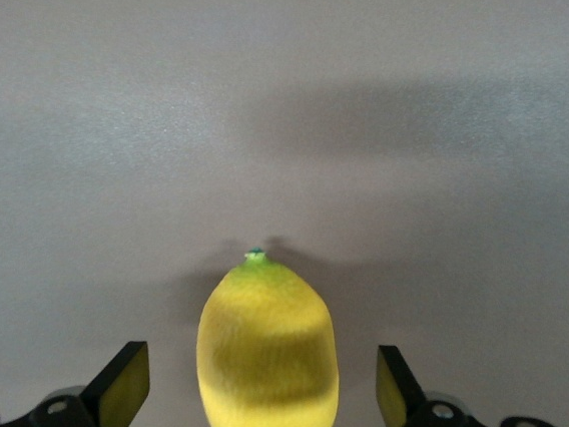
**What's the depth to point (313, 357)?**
15.1 cm

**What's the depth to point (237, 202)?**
18.7 cm

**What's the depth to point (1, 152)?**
18.3 cm

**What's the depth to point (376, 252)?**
19.1 cm

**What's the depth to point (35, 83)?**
17.6 cm

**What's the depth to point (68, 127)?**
18.0 cm

